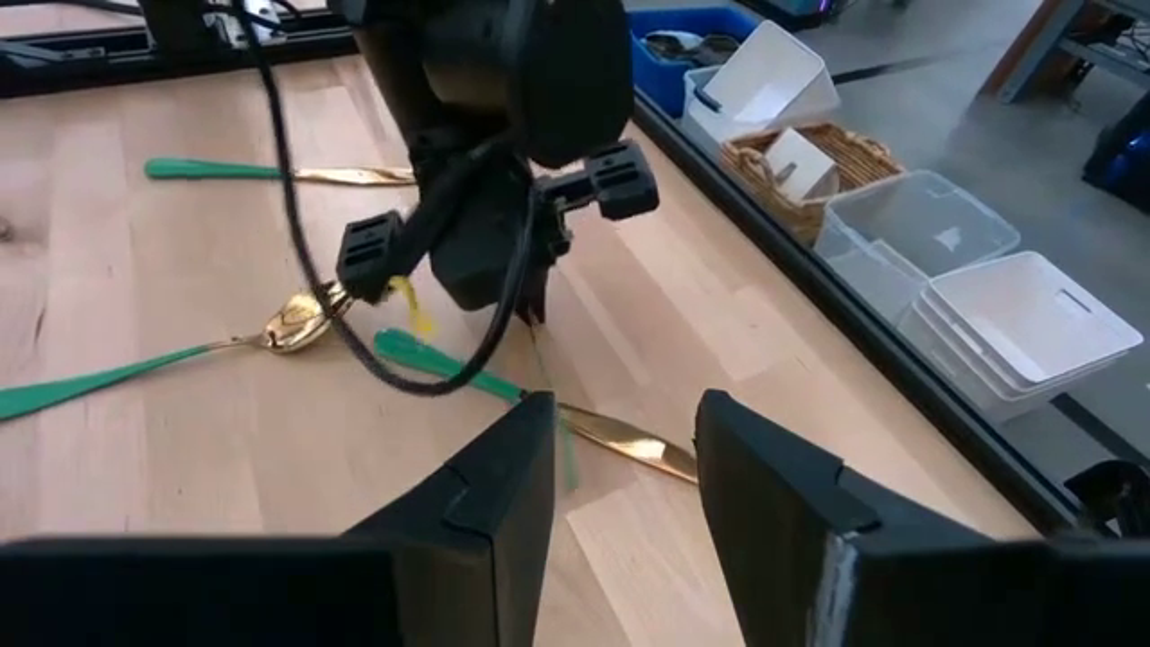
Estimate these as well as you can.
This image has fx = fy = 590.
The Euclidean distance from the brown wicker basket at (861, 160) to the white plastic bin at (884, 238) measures 25.9 centimetres.
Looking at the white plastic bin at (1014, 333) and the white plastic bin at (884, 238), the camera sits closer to the white plastic bin at (1014, 333).
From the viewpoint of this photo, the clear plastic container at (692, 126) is 203.3 centimetres away.
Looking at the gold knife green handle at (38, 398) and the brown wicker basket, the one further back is the brown wicker basket.
